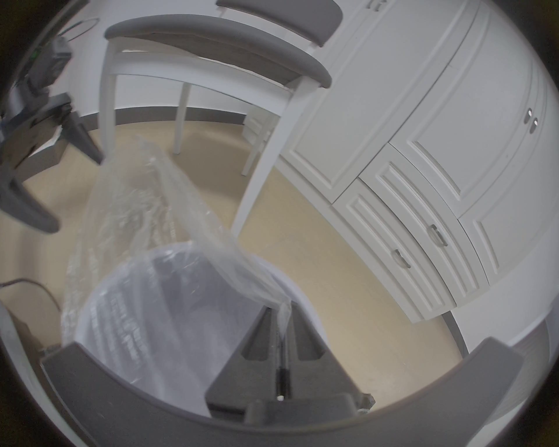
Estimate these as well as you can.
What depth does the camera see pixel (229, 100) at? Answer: About 86.2 centimetres.
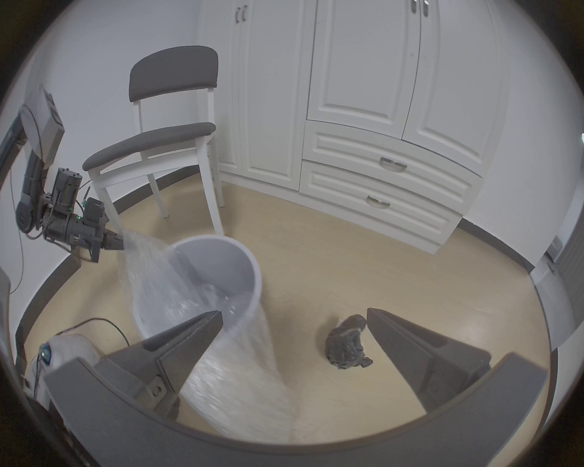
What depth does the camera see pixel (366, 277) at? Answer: About 54.1 centimetres.
